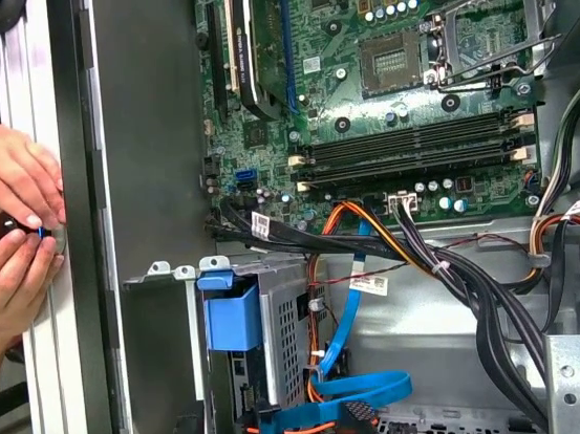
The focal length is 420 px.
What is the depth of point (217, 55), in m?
0.35
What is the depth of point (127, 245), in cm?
23.8
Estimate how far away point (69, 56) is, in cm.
22.1
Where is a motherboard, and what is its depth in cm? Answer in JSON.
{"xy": [380, 104], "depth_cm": 30.6}
